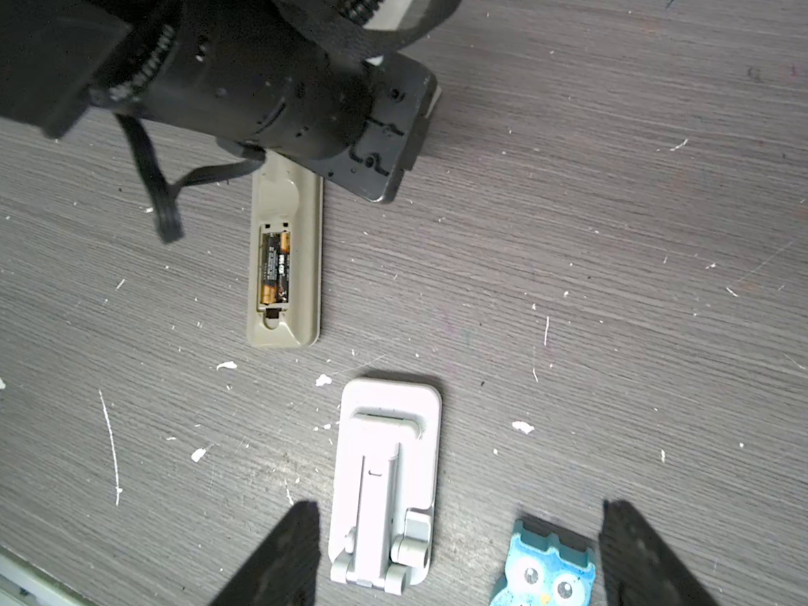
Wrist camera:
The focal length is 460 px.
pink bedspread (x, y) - not in this picture
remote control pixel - x=285, y=315
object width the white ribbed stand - 6.8 cm
